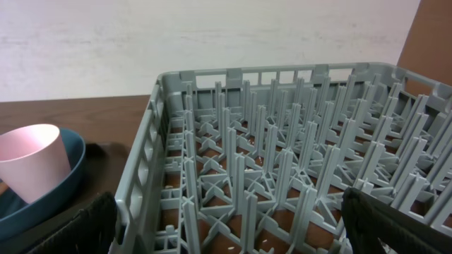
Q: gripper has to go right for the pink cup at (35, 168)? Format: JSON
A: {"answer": false}
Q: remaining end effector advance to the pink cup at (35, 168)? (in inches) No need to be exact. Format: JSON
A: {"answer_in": 5}
